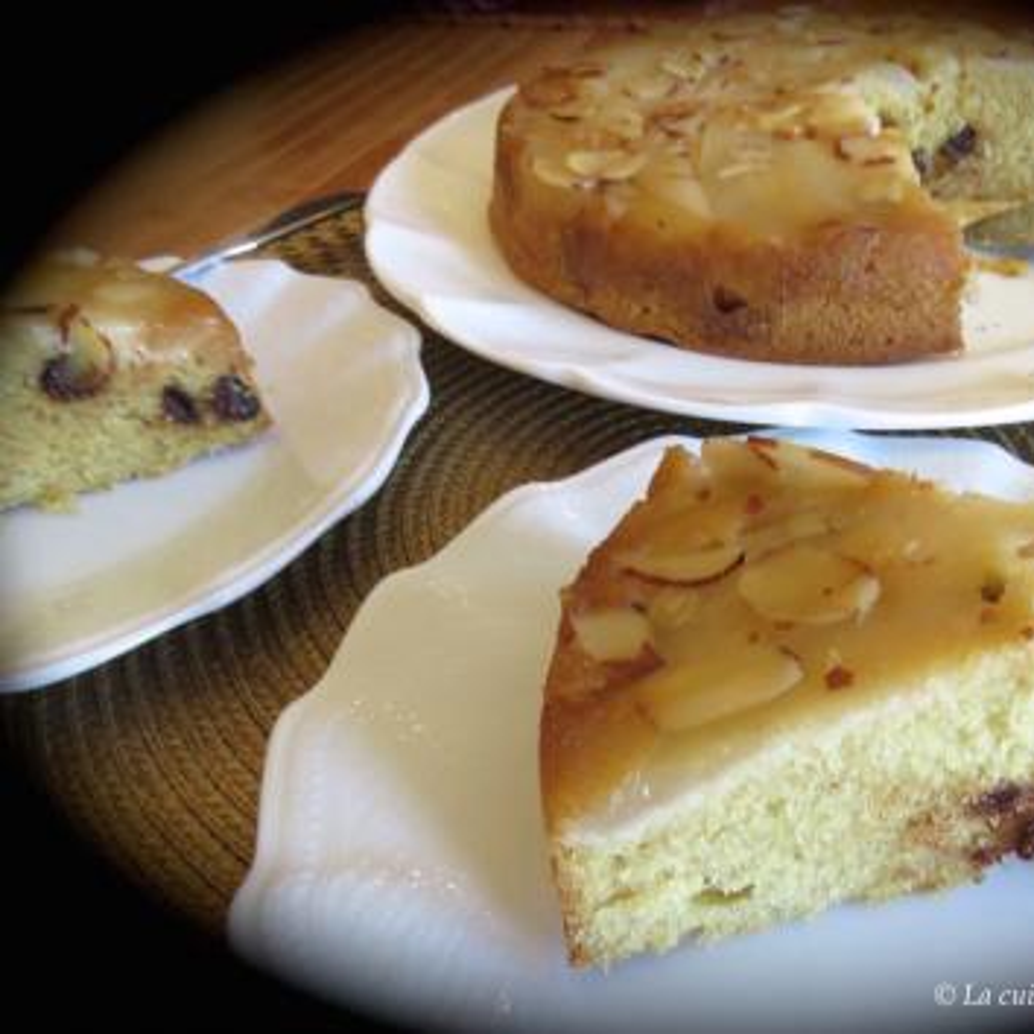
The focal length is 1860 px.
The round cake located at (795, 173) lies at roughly 46.3cm from the camera.
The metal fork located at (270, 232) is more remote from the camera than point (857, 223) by 6.8cm.
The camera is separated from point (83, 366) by 42.8cm.
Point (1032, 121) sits 56.8cm from the camera.
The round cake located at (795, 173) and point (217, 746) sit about 20.2cm from each other.
